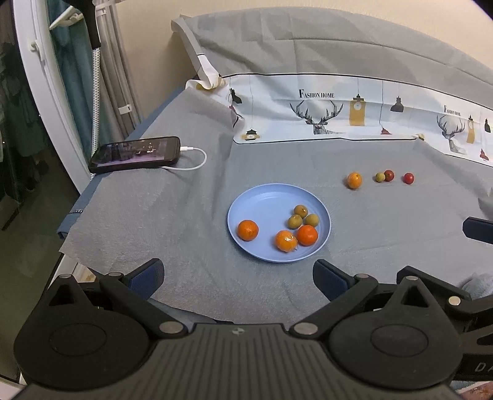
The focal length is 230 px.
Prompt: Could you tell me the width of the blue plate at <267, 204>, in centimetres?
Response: approx. 19.7 cm

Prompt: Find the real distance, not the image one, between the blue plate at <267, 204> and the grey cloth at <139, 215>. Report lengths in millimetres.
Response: approx. 271 mm

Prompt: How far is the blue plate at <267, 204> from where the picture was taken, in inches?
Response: approx. 18.7 in

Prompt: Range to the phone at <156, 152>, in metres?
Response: approx. 0.354 m

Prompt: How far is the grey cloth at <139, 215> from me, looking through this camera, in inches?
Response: approx. 11.1 in

